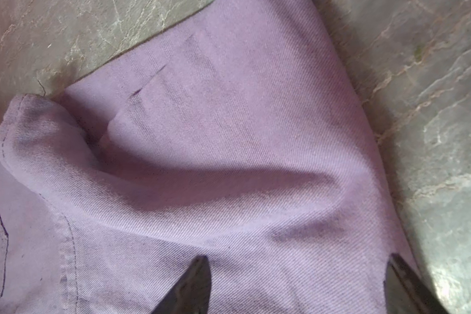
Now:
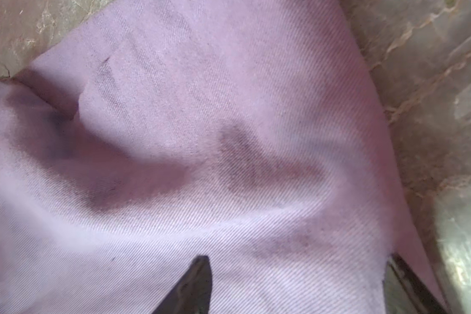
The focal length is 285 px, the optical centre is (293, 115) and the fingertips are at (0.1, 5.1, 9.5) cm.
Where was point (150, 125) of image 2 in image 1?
[175, 147]
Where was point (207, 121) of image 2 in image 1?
[228, 143]
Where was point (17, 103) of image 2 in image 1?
[59, 119]
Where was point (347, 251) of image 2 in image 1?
[354, 234]
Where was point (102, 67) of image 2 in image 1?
[133, 98]
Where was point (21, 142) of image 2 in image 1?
[66, 150]
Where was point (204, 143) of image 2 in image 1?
[227, 159]
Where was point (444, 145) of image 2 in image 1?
[417, 163]
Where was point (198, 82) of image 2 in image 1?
[221, 111]
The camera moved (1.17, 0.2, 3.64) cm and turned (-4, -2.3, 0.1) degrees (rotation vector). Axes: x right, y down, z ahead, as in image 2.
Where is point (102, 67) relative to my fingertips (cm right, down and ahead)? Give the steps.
Match in image 1: (133, 98)
Lens distortion: small
Without the rotation = (133, 98) rotated by (4, 2.3, -0.1) degrees = (147, 79)
Shift in x = 147 - 102 = 45 px
Pixels from centre = 147 - 293 = -146 px
Depth = (focal length · move right - pixels from centre · move ahead) / shift = (285 · 1.17 - (-146) · 3.64) / 45 = (333.45 - (-531.44)) / 45 = 864.89 / 45 = 19.2 cm
Right of the camera ≈ -12.9 cm
Down from the camera ≈ -3.0 cm
Offset = (right, down, depth) - fingertips = (-12.9, -3.0, 19.2) - (0.1, 5.1, 9.5) = (-13.0, -8.1, 9.7) cm
Between the fingers? no
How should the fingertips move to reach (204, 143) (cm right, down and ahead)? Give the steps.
Match in image 1: (227, 159)
Lens distortion: small
Without the rotation = (227, 159) rotated by (4, 2.3, -0.1) degrees = (240, 139)
Shift in x = 240 - 204 = 36 px
Pixels from centre = 240 - 293 = -53 px
Depth = (focal length · move right - pixels from centre · move ahead) / shift = (285 · 1.17 - (-53) · 3.64) / 36 = (333.45 - (-192.92)) / 36 = 526.37 / 36 = 14.6 cm
Right of the camera = (x - centre x) · depth / focal length = (204 - 293) · 14.6 / 285 = -4.6 cm
Down from the camera = (y - centre y) · depth / focal length = (143 - 115) · 14.6 / 285 = 1.4 cm
Offset = (right, down, depth) - fingertips = (-4.6, 1.4, 14.6) - (0.1, 5.1, 9.5) = (-4.7, -3.7, 5.1) cm
Between the fingers? no
